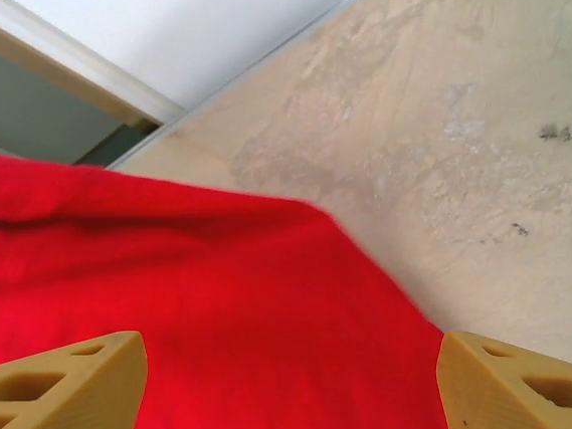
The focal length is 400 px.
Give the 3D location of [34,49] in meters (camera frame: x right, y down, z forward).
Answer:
(-0.407, -0.267, 0.635)

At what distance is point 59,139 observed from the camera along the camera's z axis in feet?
9.943

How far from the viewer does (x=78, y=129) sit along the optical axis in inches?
116.32

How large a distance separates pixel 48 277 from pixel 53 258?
1.0 cm

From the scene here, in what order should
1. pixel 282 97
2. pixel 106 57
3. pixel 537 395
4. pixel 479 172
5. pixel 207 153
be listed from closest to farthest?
pixel 537 395
pixel 479 172
pixel 282 97
pixel 207 153
pixel 106 57

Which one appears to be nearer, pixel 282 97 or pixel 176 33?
pixel 282 97

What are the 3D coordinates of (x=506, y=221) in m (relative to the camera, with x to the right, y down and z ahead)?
(0.152, 0.005, 0.271)

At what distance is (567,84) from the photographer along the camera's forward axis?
275 mm

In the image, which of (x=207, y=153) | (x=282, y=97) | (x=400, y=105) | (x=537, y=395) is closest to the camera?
(x=537, y=395)

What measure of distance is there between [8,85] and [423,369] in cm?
311.6

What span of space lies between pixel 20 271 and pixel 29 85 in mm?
2942

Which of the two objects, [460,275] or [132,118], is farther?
[132,118]

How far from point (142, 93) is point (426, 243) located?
61.8 centimetres

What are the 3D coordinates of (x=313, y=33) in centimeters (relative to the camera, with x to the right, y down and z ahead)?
(3.5, -23.0, 49.8)

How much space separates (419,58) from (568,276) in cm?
23.3

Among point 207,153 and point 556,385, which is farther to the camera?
point 207,153

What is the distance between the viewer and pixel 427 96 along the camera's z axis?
0.350 meters

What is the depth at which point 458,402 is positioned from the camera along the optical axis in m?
0.085

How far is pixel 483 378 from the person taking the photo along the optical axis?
7.4 centimetres

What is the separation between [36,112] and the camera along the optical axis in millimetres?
2770

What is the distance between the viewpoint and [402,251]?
12.41 inches

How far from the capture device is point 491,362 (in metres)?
0.075

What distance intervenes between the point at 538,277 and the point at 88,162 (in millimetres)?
3457
